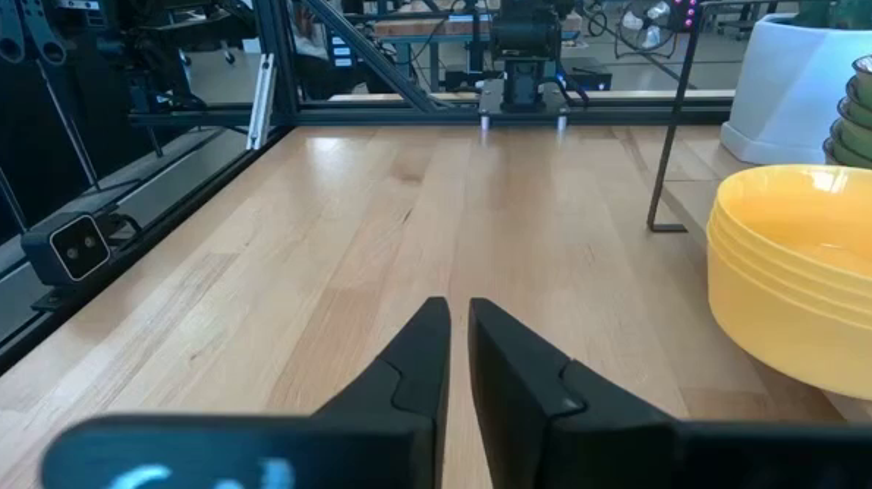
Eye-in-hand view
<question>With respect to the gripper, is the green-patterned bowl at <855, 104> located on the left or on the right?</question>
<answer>right</answer>
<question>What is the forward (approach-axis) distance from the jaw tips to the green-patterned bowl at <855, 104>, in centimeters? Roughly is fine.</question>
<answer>around 21 cm</answer>
